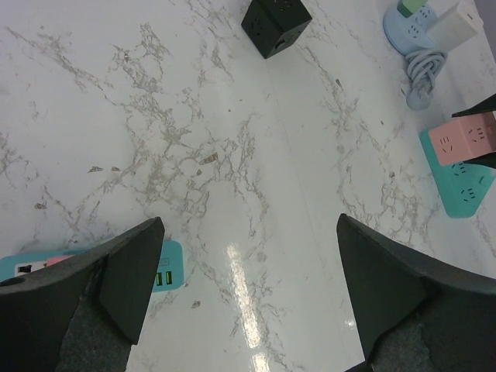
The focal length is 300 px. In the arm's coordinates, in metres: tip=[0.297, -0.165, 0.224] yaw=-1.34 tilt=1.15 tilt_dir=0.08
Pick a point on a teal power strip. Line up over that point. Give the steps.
Teal power strip: pixel (169, 278)
Spot straight below the gripper: (190, 246)
Error right in the picture: about -0.023 m
Error up in the picture: about -0.034 m
Picture right, in the arm's axes = (cos(yaw), sin(yaw)) = (cos(-1.34), sin(-1.34)) = (0.229, -0.973)
Picture up, in the arm's axes = (-sin(yaw), cos(yaw)) = (0.973, 0.229)
Move = error right * picture right + error up * picture up = -0.023 * (0.229, -0.973) + (-0.034) * (0.973, 0.229) = (-0.038, 0.015) m
New position = tip + move = (0.297, -0.165) + (-0.038, 0.015) = (0.259, -0.150) m
Length of the move = sqrt((-0.038)^2 + 0.015^2) = 0.041 m
Lined up before the move (within 0.02 m)? 0.041 >= 0.02, so no
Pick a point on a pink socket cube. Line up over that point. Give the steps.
Pink socket cube: pixel (466, 139)
Spot straight below the gripper: (190, 246)
Error right in the picture: about 0.354 m
Error up in the picture: about 0.145 m
Picture right, in the arm's axes = (cos(yaw), sin(yaw)) = (cos(-1.34), sin(-1.34)) = (0.229, -0.973)
Picture up, in the arm's axes = (-sin(yaw), cos(yaw)) = (0.973, 0.229)
Move = error right * picture right + error up * picture up = 0.354 * (0.229, -0.973) + 0.145 * (0.973, 0.229) = (0.222, -0.311) m
New position = tip + move = (0.297, -0.165) + (0.222, -0.311) = (0.519, -0.476) m
Length of the move = sqrt(0.222^2 + (-0.311)^2) = 0.382 m
Lined up before the move (within 0.02 m)? 0.382 >= 0.02, so no
